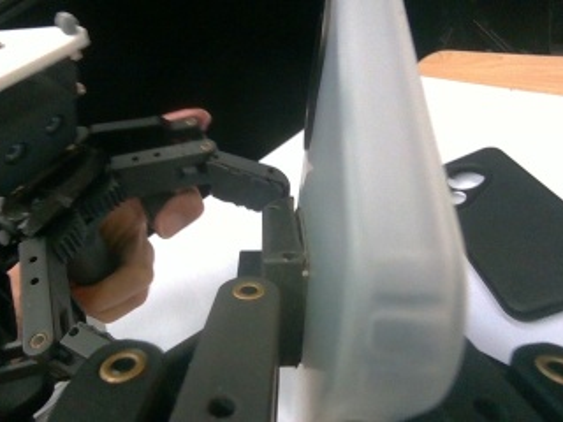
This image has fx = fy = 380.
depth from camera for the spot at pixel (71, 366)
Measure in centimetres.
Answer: Close to 12.5cm.
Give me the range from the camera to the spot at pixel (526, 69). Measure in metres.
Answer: The depth is 0.466m.
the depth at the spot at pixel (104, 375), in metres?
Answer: Somewhere near 0.054m.
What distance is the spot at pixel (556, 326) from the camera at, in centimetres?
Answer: Somewhere near 23.5cm.
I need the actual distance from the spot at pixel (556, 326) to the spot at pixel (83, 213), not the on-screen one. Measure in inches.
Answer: The distance is about 10.6in.
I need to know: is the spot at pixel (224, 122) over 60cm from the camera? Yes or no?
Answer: Yes.
